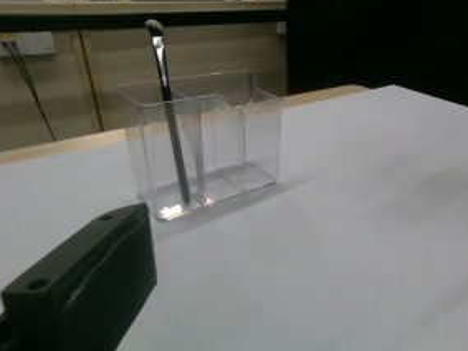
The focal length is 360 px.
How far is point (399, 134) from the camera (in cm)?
49.4
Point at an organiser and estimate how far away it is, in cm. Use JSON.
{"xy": [222, 113], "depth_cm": 28.7}
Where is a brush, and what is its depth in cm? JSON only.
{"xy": [154, 27], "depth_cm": 29.2}
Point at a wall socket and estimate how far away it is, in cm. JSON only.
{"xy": [33, 43], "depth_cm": 117.0}
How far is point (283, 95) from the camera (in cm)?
203.0
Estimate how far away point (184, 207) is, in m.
0.307
